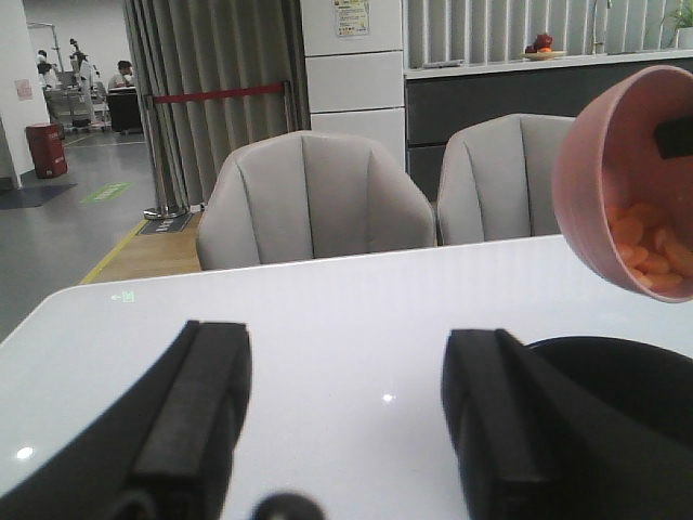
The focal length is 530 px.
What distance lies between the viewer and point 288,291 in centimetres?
78.5

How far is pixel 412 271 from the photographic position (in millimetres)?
829

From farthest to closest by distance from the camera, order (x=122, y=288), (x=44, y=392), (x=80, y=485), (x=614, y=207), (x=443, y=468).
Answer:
(x=122, y=288)
(x=44, y=392)
(x=443, y=468)
(x=614, y=207)
(x=80, y=485)

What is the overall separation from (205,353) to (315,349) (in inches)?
21.31

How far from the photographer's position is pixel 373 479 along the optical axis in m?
0.43

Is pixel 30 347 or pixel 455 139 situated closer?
pixel 30 347

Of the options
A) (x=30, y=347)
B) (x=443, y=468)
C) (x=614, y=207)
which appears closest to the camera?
(x=614, y=207)

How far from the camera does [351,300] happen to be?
74.5cm

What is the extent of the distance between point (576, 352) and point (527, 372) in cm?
39.2

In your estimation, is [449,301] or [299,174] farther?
[299,174]

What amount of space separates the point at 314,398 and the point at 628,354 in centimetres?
28.9

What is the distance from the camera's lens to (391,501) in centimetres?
40.6

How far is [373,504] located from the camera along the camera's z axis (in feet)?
1.33

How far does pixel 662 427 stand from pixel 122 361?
21.80 inches

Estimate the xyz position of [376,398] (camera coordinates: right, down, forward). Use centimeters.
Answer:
(2.9, 16.2, 53.0)

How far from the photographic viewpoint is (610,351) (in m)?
0.43

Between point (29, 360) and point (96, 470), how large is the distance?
2.268 feet

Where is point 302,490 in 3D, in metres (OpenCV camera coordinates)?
(-0.035, 0.201, 0.424)

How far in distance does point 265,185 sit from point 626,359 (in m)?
0.84

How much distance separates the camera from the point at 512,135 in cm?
121.8

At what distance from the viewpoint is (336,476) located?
0.43 m

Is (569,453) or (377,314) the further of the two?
(377,314)

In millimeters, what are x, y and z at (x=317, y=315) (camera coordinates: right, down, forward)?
(-39, 106, 707)
